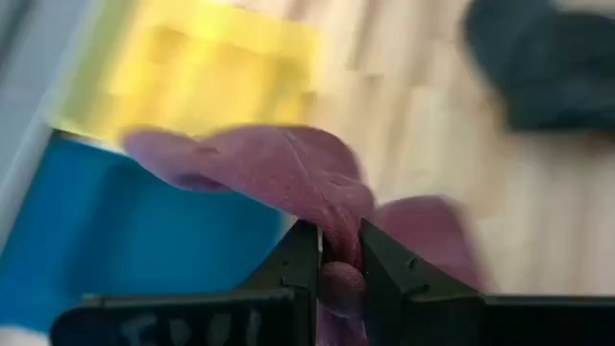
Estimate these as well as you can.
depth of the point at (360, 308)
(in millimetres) About 85 millimetres
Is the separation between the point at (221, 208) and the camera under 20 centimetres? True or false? False
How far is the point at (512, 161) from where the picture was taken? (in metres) About 0.384 metres
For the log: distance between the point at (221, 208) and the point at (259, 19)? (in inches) About 10.1 inches
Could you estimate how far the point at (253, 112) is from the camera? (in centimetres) About 39.7 centimetres
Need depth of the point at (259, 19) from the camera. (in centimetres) About 41.7 centimetres
